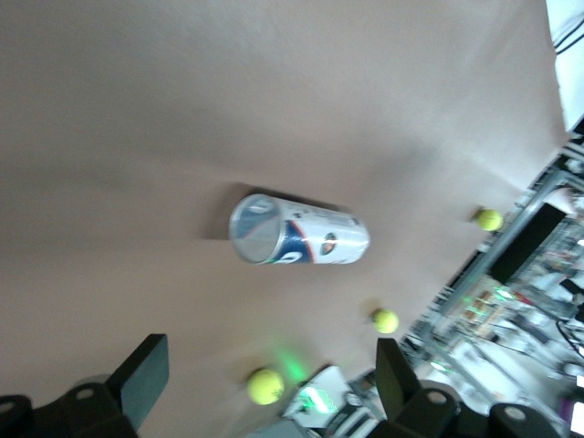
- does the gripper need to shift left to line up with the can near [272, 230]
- Yes.
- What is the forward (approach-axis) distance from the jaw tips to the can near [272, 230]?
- Something like 20.9 centimeters.
